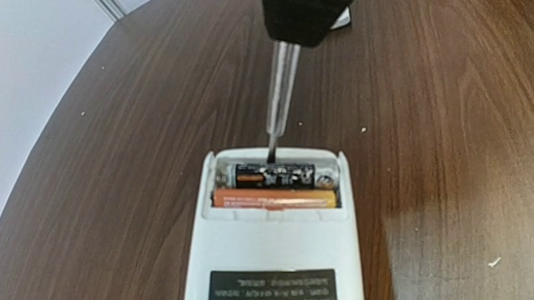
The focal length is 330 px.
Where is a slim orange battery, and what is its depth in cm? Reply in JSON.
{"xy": [270, 199], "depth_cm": 11.1}
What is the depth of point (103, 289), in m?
0.205
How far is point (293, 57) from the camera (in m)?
0.098
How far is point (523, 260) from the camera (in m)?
0.104
